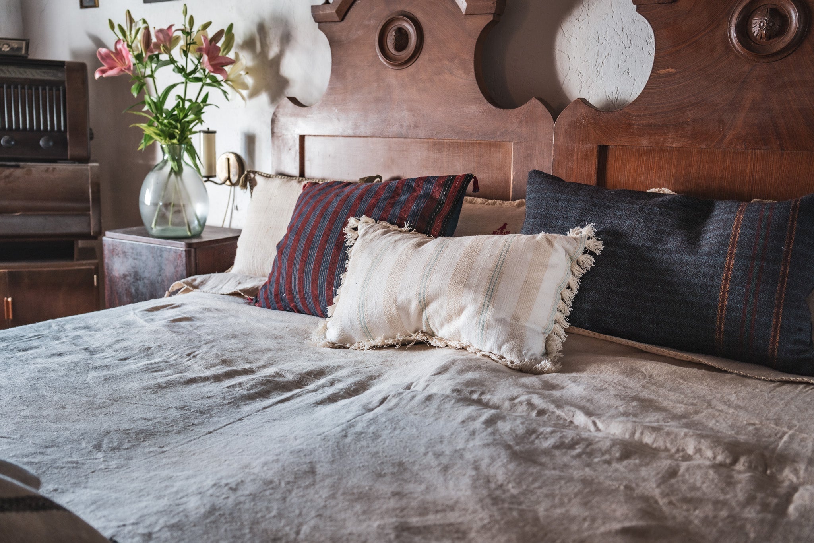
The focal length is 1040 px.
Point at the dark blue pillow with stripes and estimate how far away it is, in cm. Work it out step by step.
Position in the image: (327, 224)
Opposite edges: (254, 300), (470, 173)
Apparent span = √((470 - 254)² + (300 - 173)²) = 251 px
True span ≈ 54.8 cm
Depth = focal length × true span / apparent span = 1040 × 54.8 / 251 = 227.1 cm
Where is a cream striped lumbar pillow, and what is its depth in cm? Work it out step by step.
Position in the image: (458, 292)
Opposite edges: (336, 295), (575, 292)
Apparent span = √((575 - 336)² + (295 - 292)²) = 239 px
True span ≈ 45.7 cm
Depth = focal length × true span / apparent span = 1040 × 45.7 / 239 = 198.9 cm
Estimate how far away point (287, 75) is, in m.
2.905
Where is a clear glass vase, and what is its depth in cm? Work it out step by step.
Position in the image: (173, 197)
Opposite edges: (172, 145), (175, 237)
Apparent span = √((175 - 172)² + (237 - 145)²) = 92 px
True span ≈ 24.8 cm
Depth = focal length × true span / apparent span = 1040 × 24.8 / 92 = 280.3 cm
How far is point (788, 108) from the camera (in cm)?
212.6
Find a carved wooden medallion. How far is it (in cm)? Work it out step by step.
Position in the image: (400, 40)
Opposite edges: (393, 68), (405, 11)
Apparent span = √((405 - 393)² + (68 - 11)²) = 58 px
True span ≈ 14.4 cm
Depth = focal length × true span / apparent span = 1040 × 14.4 / 58 = 258.2 cm
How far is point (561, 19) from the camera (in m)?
2.442
